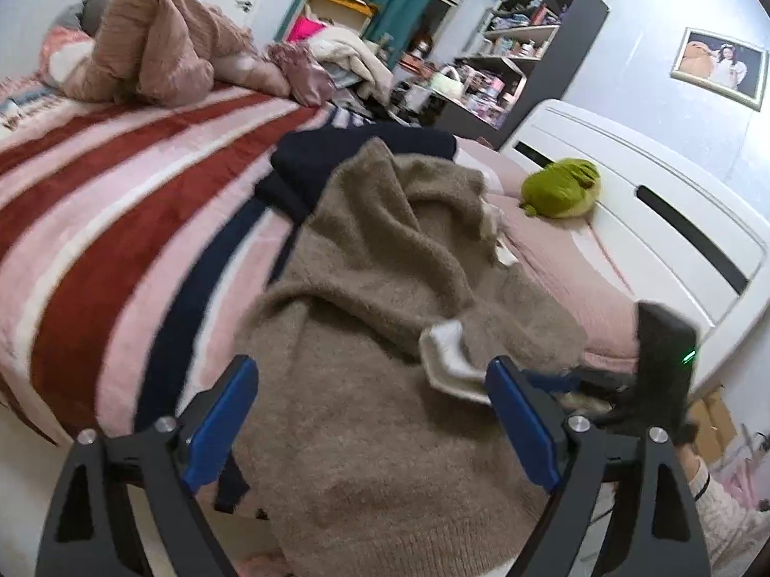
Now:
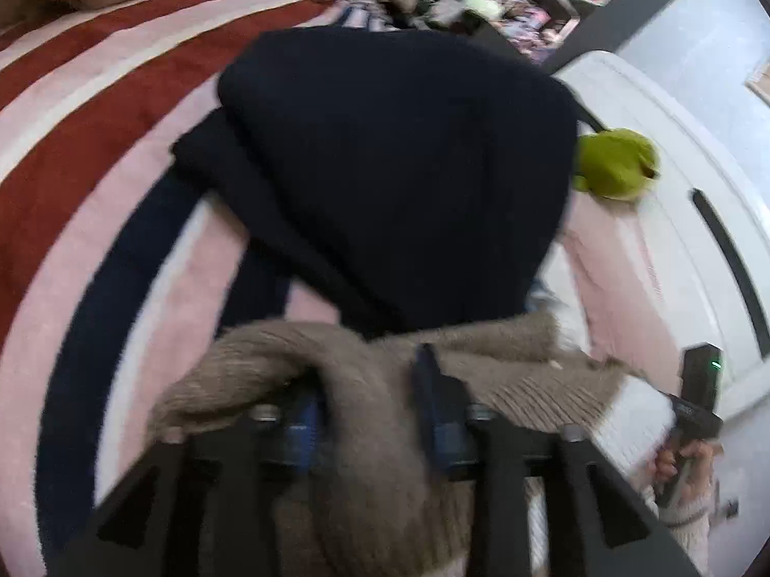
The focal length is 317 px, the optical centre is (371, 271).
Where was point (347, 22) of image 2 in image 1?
[334, 122]
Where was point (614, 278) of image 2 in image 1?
[559, 265]
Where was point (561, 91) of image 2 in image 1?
[440, 135]
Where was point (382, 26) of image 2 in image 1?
[362, 121]
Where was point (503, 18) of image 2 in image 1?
[466, 94]
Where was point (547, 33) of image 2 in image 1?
[503, 97]
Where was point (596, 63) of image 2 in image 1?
[544, 112]
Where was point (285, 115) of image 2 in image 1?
[308, 168]
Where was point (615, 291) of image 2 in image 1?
[560, 273]
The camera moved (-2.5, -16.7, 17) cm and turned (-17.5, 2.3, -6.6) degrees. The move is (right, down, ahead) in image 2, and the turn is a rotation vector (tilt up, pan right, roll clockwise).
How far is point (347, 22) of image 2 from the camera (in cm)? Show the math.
Same point in image 1: (334, 122)
Lens distortion: too large to triangulate
Estimated depth ≈ 63.9 cm
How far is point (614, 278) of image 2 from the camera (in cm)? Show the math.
Same point in image 1: (559, 265)
Lens distortion: too large to triangulate
Estimated depth ≈ 44.0 cm
